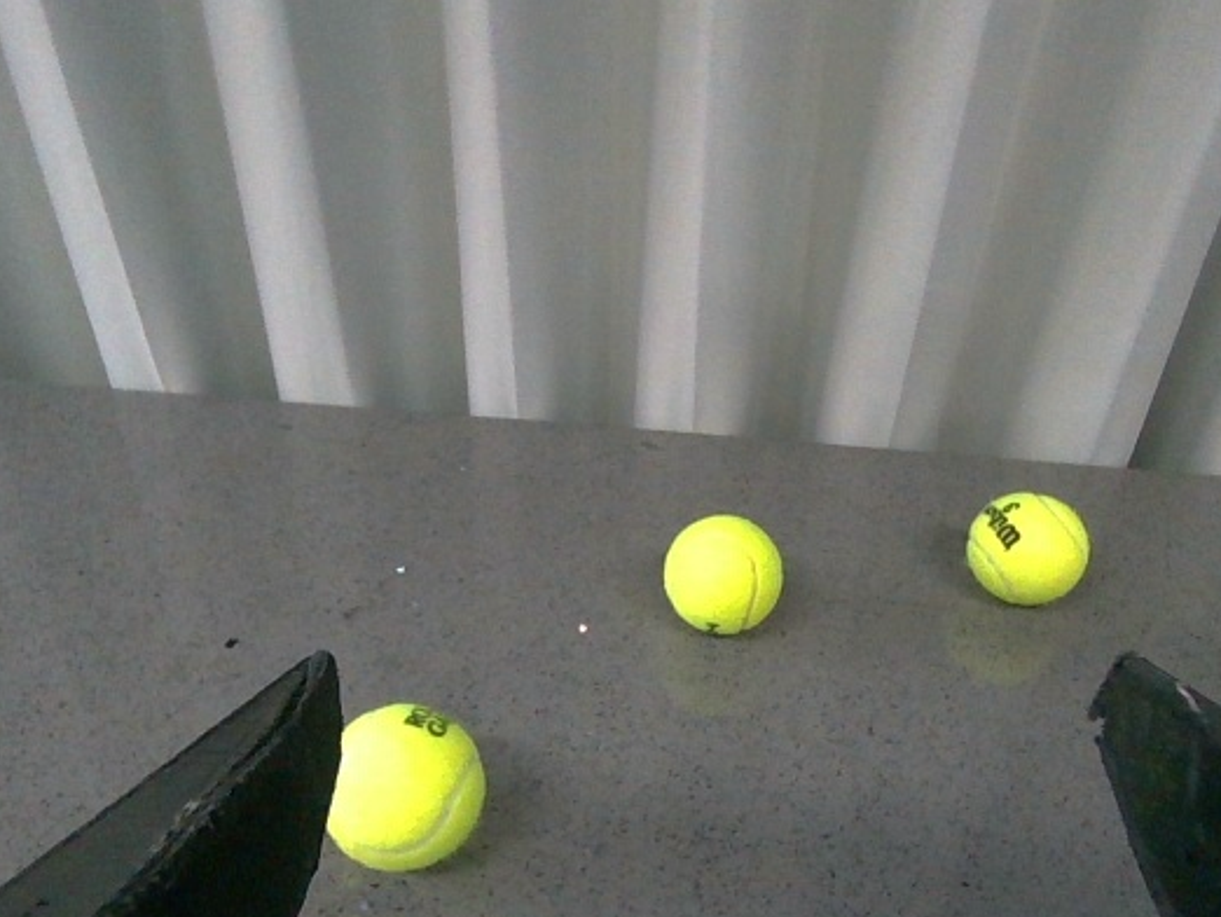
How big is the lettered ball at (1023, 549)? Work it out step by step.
True size ≈ 6.7 cm
Edge pixels: (967, 549), (1088, 549)
Apparent size = 1088 - 967 = 121 px
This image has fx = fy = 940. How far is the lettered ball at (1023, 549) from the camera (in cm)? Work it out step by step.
Distance from the camera = focal length * true size / apparent size = 940 * 6.7 / 121 = 52.0 cm
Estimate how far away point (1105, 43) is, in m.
0.581
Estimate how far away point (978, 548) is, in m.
0.558
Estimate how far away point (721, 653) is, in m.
0.518
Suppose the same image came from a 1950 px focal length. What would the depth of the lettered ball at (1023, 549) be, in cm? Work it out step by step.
Distance from the camera = focal length * true size / apparent size = 1950 * 6.7 / 121 = 108.0 cm
